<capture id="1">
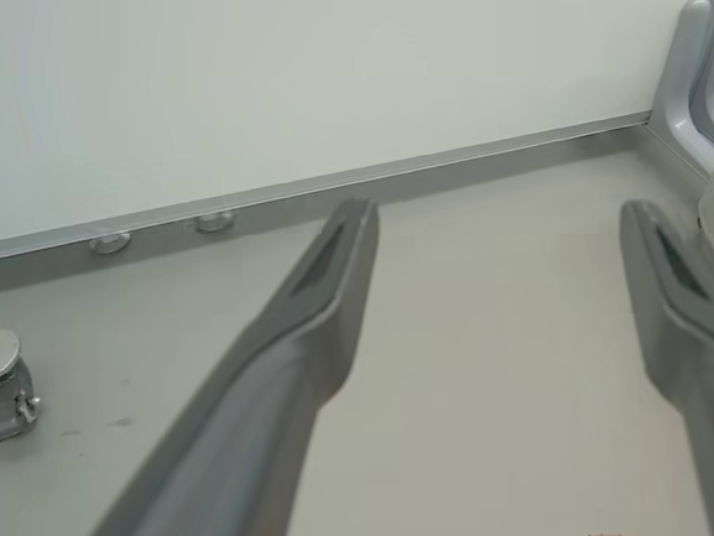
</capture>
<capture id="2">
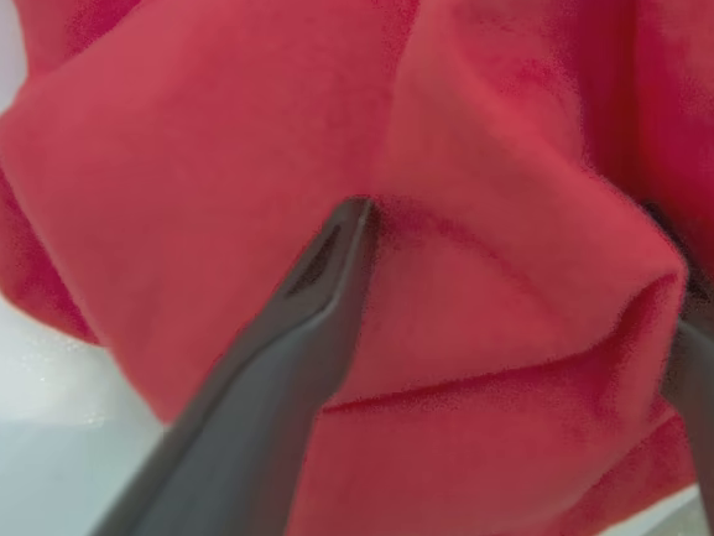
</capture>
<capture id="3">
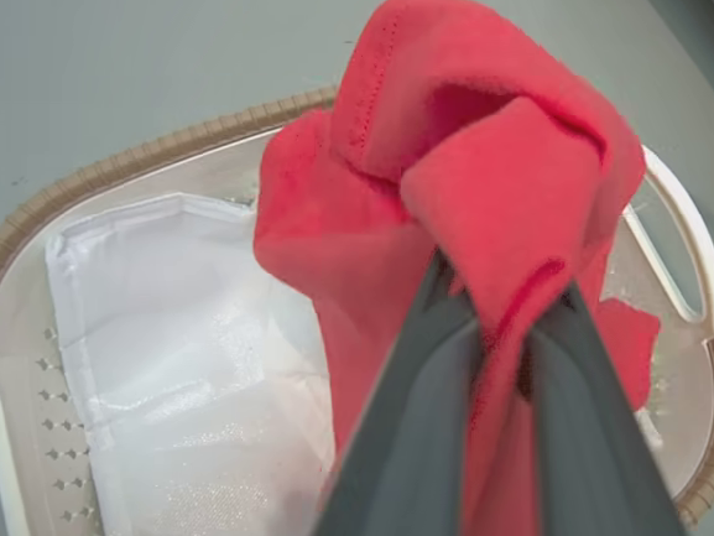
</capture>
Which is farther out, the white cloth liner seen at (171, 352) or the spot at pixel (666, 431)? the white cloth liner seen at (171, 352)
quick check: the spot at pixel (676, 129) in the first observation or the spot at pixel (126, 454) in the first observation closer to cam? the spot at pixel (126, 454) in the first observation
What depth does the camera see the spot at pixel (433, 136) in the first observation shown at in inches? 25.6 in
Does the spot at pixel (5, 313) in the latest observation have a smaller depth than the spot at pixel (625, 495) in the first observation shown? yes
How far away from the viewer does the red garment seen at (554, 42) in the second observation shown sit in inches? 3.1 in
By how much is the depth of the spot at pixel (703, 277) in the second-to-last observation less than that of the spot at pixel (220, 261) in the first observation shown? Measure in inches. 23.6 in
